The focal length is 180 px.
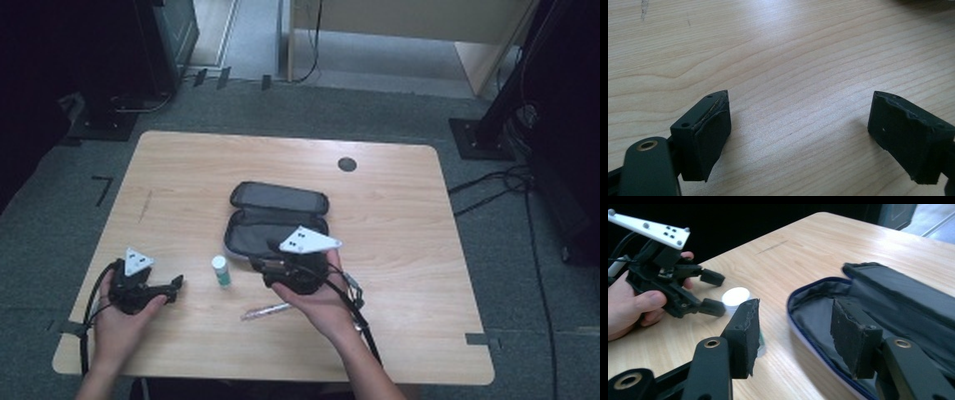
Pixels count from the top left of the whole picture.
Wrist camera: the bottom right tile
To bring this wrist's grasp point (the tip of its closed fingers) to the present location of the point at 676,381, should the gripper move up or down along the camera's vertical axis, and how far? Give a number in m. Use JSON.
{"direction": "down", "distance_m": 0.022}

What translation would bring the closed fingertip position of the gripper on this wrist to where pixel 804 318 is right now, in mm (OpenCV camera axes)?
(22, 16, 120)

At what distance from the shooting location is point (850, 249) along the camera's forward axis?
37.8cm

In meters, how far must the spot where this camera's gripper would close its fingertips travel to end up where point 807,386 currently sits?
0.119

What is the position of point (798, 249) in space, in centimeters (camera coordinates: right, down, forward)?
(3.9, -12.0, 40.4)

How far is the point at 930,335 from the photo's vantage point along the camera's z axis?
18.9 centimetres

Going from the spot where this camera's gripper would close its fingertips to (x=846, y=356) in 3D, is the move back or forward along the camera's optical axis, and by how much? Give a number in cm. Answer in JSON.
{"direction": "back", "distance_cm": 2.9}

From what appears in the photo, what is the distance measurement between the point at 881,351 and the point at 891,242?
39.3 centimetres

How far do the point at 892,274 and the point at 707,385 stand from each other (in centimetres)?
30.3

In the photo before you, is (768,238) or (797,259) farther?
(768,238)

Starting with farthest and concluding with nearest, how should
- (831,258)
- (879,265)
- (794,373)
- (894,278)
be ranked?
(831,258)
(879,265)
(894,278)
(794,373)

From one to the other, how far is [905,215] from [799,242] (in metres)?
1.579

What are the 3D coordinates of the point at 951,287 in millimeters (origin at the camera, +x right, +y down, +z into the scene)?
(259, -23, 269)

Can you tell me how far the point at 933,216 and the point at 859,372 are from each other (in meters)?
2.389

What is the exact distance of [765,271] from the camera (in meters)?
0.357

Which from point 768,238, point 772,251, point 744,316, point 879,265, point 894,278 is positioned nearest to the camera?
point 744,316

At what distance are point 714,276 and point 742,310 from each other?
263 mm

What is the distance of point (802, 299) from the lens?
245 millimetres

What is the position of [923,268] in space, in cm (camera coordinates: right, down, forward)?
(24.8, -5.9, 30.7)

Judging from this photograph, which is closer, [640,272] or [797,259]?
[640,272]

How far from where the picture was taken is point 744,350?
72 mm

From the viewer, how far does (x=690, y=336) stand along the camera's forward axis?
0.860 ft

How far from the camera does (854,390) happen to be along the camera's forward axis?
15.1cm

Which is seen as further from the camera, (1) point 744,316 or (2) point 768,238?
(2) point 768,238

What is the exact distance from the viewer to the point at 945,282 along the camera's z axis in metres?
0.276

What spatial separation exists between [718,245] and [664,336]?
560mm

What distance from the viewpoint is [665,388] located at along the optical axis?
0.197 ft
